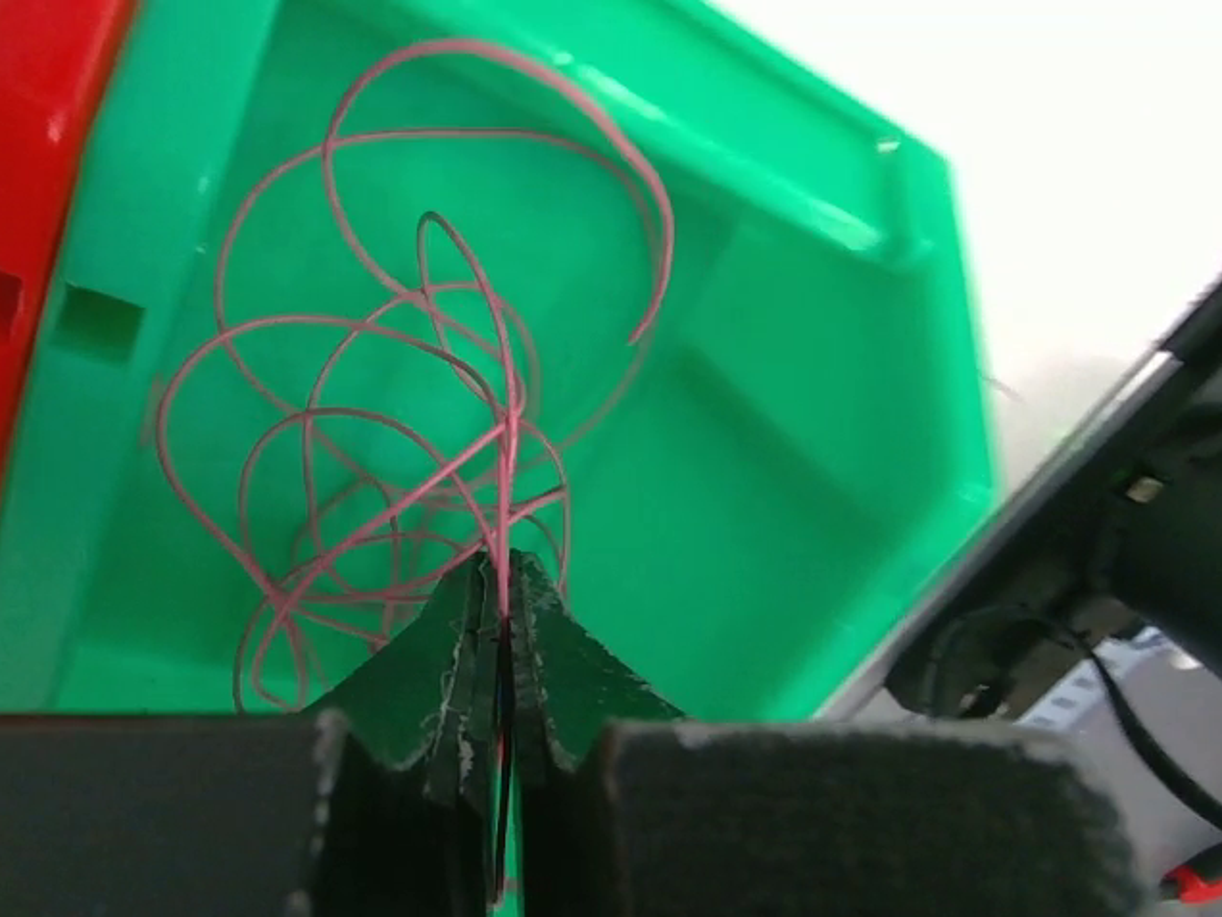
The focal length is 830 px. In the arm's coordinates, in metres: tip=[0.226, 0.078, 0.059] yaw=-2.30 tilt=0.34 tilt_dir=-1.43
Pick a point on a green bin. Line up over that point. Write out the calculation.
Green bin: at (784, 489)
Spot straight below the gripper: (467, 459)
Offset right in the image ≈ 0.046 m
Offset up in the image ≈ 0.019 m, ignoring height (the point only appears below the landing spot because of the viewpoint)
Image right, in the arm's axes = (cos(yaw), sin(yaw)) = (cos(-2.30), sin(-2.30)) = (-0.666, -0.746)
Image up, in the arm's axes = (-sin(yaw), cos(yaw)) = (0.746, -0.666)
Move = offset right × image right + offset up × image up = 0.046 × (-0.666, -0.746) + 0.019 × (0.746, -0.666) = (-0.016, -0.047) m
Target = tip + move = (0.226, 0.078) + (-0.016, -0.047) = (0.210, 0.031) m
Length of the move = √((-0.016)² + (-0.047)²) = 0.050 m
Lined up before the move (within 0.02 m)? 0.050 ≥ 0.02, so no
